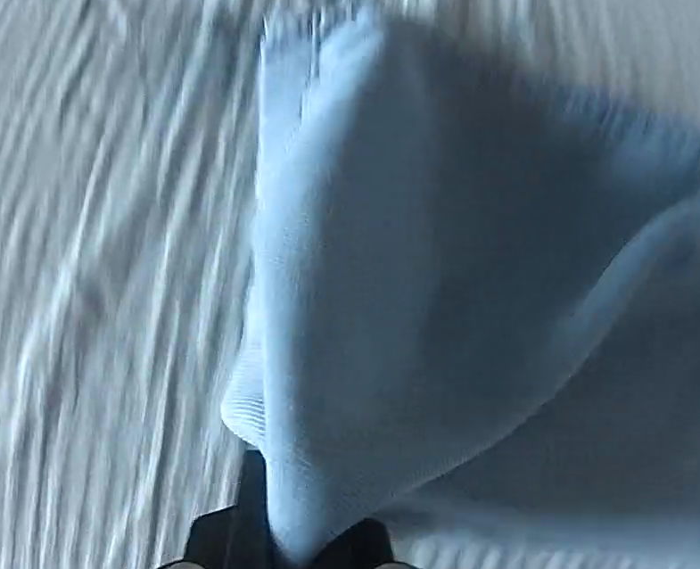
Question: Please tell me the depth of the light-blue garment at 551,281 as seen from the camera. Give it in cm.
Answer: Approximately 17.7 cm.

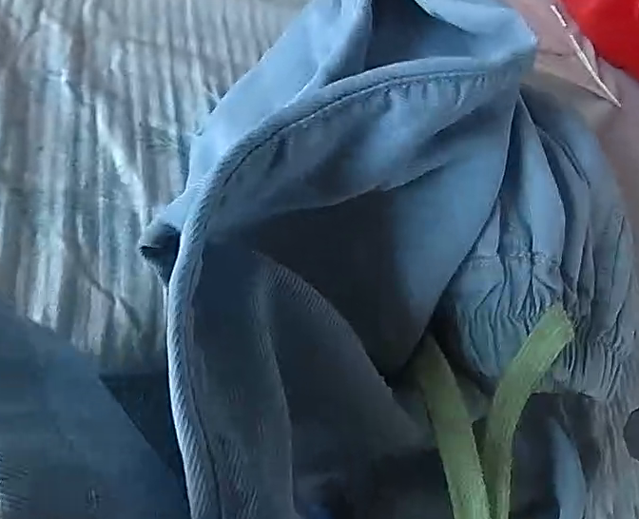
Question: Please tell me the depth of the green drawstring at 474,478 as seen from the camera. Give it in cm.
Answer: Approximately 17.6 cm.

